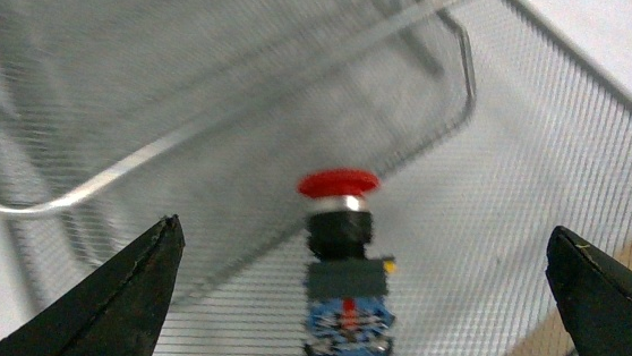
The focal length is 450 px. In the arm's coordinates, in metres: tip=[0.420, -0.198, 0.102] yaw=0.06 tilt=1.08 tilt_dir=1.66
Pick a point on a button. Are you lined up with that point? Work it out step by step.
Button: pixel (344, 284)
Where the gripper would land, going straight down: (346, 298)
Error right in the image ≈ -0.001 m
Error up in the image ≈ 0.005 m
Image right, in the arm's axes = (cos(yaw), sin(yaw)) = (cos(0.06), sin(0.06)) = (0.998, 0.060)
Image up, in the arm's axes = (-sin(yaw), cos(yaw)) = (-0.060, 0.998)
Move = error right × image right + error up × image up = -0.001 × (0.998, 0.060) + 0.005 × (-0.060, 0.998) = (-0.001, 0.005) m
New position = tip + move = (0.420, -0.198) + (-0.001, 0.005) = (0.419, -0.193) m
Length of the move = √((-0.001)² + 0.005²) = 0.005 m
Lined up (within 0.02 m)? 0.005 < 0.02, so yes
